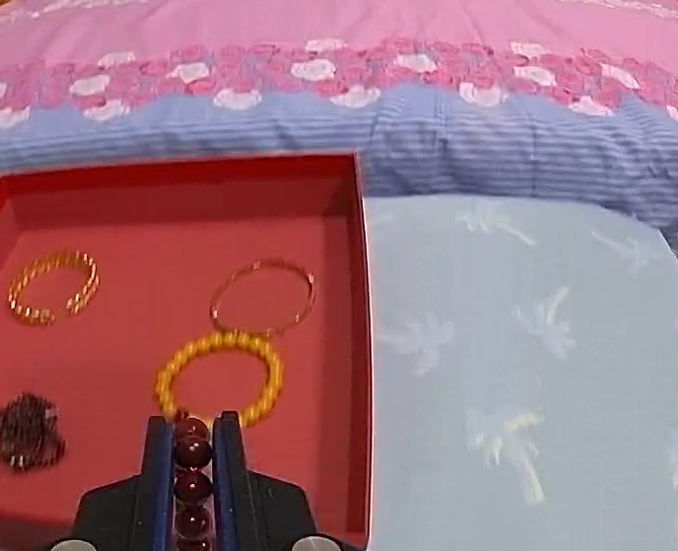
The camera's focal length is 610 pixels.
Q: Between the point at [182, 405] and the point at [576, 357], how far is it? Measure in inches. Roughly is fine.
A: 8in
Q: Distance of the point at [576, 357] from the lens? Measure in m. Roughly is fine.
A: 0.31m
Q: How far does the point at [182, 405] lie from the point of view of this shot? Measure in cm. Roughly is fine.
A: 29cm
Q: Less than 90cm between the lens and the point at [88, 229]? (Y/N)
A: Y
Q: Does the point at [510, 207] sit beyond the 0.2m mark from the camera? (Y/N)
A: Y
